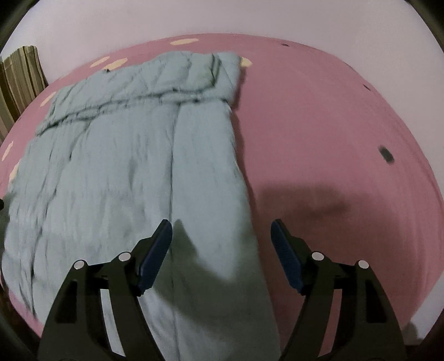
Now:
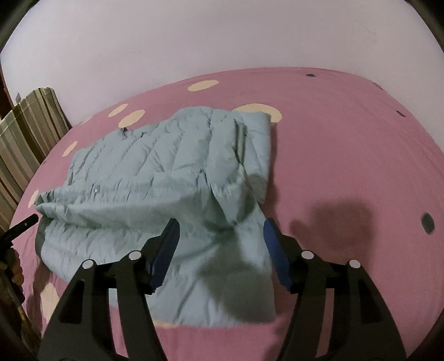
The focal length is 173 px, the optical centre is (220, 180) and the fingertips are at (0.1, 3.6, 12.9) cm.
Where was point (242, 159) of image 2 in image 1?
[216, 76]
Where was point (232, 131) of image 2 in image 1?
[210, 58]
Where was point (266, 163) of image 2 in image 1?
[235, 82]
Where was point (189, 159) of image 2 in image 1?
[171, 78]
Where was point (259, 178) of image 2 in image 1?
[230, 88]
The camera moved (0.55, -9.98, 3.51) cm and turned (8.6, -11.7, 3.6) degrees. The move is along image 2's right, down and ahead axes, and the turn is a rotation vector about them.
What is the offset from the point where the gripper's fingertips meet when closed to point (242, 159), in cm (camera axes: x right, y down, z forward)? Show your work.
In image 1: (216, 76)
Lens distortion: too large to triangulate
Estimated depth ≈ 22.6 cm
Right of the camera = (x − centre x) × depth / focal length = (242 − 220) × 22.6 / 173 = 2.9 cm
Down from the camera = (y − centre y) × depth / focal length = (159 − 180) × 22.6 / 173 = -2.7 cm
Offset = (right, down, depth) − fingertips = (2.9, -2.7, 22.6) − (0.1, 3.6, 12.9) = (2.8, -6.3, 9.7) cm
Between the fingers? no
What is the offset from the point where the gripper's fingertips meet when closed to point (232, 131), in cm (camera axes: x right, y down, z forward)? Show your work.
In image 1: (210, 58)
Lens distortion: too large to triangulate
Estimated depth ≈ 23.9 cm
Right of the camera ≈ 1.7 cm
Down from the camera ≈ -7.0 cm
Offset = (right, down, depth) − fingertips = (1.7, -7.0, 23.9) − (0.1, 3.6, 12.9) = (1.6, -10.6, 11.0) cm
Between the fingers? no
